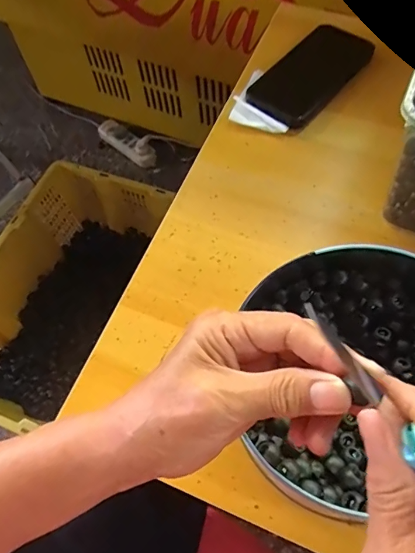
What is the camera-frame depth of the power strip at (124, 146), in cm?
119.8
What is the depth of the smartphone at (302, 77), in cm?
51.9
